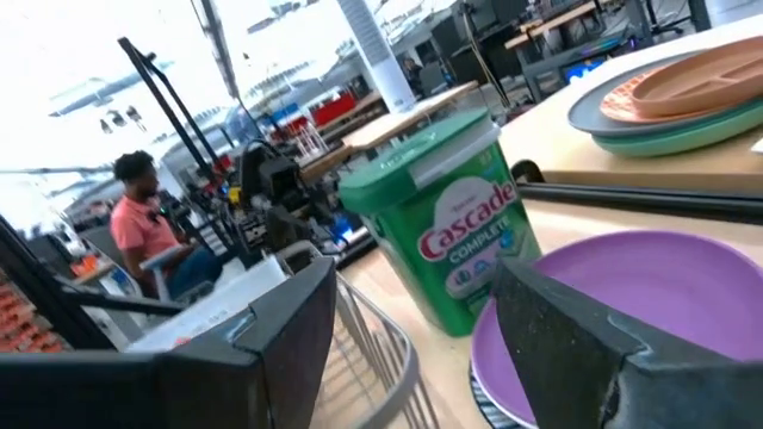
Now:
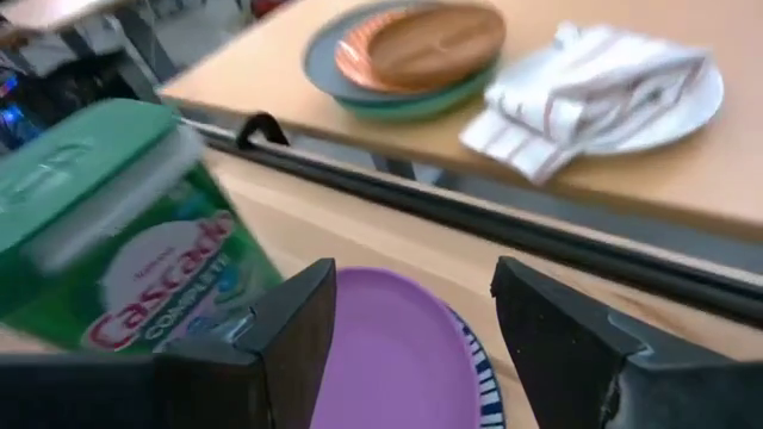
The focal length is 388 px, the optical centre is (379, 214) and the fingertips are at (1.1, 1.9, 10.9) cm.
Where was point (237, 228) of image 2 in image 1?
[517, 199]
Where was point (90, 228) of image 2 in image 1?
[438, 165]
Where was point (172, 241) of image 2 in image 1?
[476, 191]
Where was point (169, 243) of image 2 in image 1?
[474, 192]
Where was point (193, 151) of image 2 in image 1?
[495, 135]
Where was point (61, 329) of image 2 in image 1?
[404, 231]
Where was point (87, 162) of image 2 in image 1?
[443, 126]
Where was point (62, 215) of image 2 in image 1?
[428, 152]
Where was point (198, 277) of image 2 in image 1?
[487, 226]
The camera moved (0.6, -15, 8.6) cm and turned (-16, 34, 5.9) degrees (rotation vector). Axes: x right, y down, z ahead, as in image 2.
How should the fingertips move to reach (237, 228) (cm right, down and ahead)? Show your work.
Match in image 1: (517, 199)
Lens distortion: small
Corrected for the turn = (517, 199) rotated by (16, -34, -5.9) degrees = (271, 83)
Parallax in y = 83 - 228 = -145 px
Pixels from centre = 83 - 214 = -131 px
Depth = (focal length * move down - pixels from centre * move ahead) / parallax = (388 * (-15) - (-131) * 8.6) / (-145) = (-5820 - (-1126.6)) / (-145) = -4693.4 / (-145) = 32.4 cm
Right of the camera = (x - centre x) * depth / focal length = (237 - 379) * 32.4 / 388 = -11.9 cm
Down from the camera = (y - centre y) * depth / focal length = (228 - 214) * 32.4 / 388 = 1.2 cm
From the fingertips = (right, down, depth) - fingertips = (-11.9, 1.2, 32.4) - (1.1, 1.9, 10.9) = (-13.0, -0.7, 21.5) cm
Between the fingers? no
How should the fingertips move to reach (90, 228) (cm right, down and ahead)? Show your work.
Match in image 1: (438, 165)
Lens distortion: small
Corrected for the turn = (438, 165) rotated by (16, -34, -5.9) degrees = (175, 39)
Parallax in y = 39 - 228 = -189 px
Pixels from centre = 39 - 214 = -175 px
Depth = (focal length * move down - pixels from centre * move ahead) / parallax = (388 * (-15) - (-175) * 8.6) / (-189) = (-5820 - (-1505)) / (-189) = -4315 / (-189) = 22.8 cm
Right of the camera ≈ -17.2 cm
Down from the camera ≈ 0.8 cm
From the fingertips = (right, down, depth) - fingertips = (-17.2, 0.8, 22.8) - (1.1, 1.9, 10.9) = (-18.3, -1.1, 11.9) cm
Between the fingers? no
